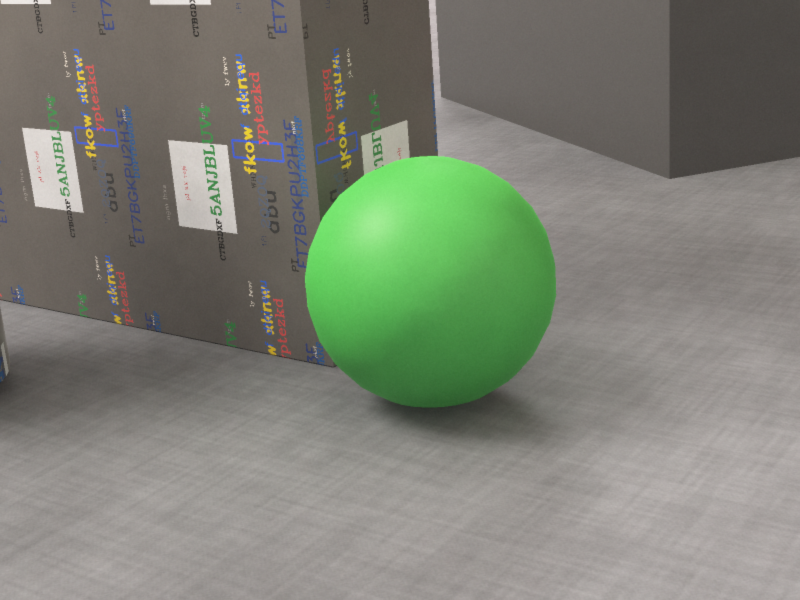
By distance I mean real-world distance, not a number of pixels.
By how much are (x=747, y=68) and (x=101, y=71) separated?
0.973ft

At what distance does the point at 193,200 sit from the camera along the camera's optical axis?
0.387m

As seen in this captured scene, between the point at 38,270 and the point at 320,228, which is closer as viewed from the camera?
the point at 320,228

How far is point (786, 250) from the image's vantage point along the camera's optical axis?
1.484ft

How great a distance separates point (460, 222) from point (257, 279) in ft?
0.305

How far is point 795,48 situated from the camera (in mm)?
564

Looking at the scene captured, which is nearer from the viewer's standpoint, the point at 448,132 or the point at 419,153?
the point at 419,153

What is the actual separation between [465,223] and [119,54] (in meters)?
0.138

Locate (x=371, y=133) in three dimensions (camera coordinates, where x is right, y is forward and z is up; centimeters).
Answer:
(-0.8, 37.5, 4.9)

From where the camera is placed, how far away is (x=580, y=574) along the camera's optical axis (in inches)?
10.24

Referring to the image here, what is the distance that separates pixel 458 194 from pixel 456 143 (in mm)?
350

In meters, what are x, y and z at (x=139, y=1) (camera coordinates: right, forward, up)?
(-0.077, 0.375, 0.088)

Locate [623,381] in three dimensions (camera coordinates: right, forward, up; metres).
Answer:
(0.062, 0.352, -0.023)

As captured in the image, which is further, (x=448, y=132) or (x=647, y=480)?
(x=448, y=132)

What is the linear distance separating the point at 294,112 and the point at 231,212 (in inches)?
1.66

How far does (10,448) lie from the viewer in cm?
33.8

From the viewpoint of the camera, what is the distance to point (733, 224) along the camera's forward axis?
1.599 ft

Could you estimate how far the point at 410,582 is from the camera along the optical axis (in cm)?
26.2

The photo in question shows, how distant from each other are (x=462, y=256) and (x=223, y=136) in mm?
100

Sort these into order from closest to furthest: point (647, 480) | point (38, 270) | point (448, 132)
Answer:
point (647, 480), point (38, 270), point (448, 132)

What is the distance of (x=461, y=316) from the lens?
0.308 meters

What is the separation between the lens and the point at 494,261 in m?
0.310

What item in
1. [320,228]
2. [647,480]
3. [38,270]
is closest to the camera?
[647,480]
